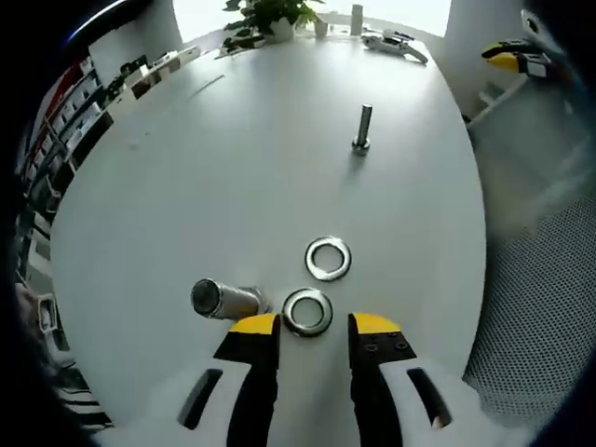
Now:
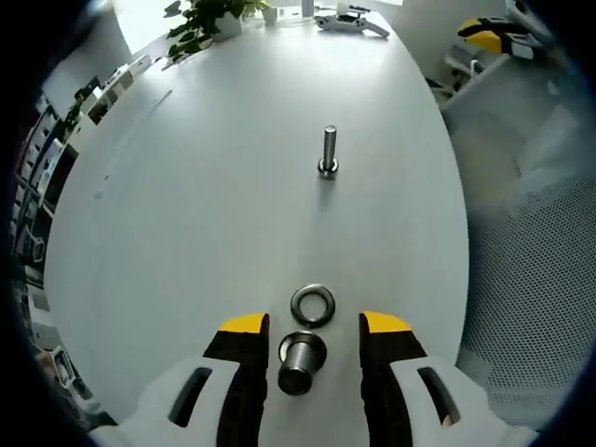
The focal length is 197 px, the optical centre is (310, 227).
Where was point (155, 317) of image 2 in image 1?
[157, 253]
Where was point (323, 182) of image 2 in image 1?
[355, 158]
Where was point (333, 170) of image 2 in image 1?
[365, 147]
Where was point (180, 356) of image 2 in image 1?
[168, 297]
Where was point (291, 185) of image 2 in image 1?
[325, 156]
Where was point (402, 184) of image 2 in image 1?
[426, 173]
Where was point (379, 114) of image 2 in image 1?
[409, 119]
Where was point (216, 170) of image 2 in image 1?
[258, 137]
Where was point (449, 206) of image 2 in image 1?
[468, 200]
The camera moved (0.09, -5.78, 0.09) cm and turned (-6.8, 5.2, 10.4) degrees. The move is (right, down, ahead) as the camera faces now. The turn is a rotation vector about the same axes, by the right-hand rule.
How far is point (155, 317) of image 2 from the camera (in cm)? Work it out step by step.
Match in image 1: (157, 253)
Lens distortion: too large to triangulate
Estimated depth ~ 14.5 cm
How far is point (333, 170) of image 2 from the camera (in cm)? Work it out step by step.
Match in image 1: (365, 147)
Lens distortion: too large to triangulate
Estimated depth ~ 18.0 cm
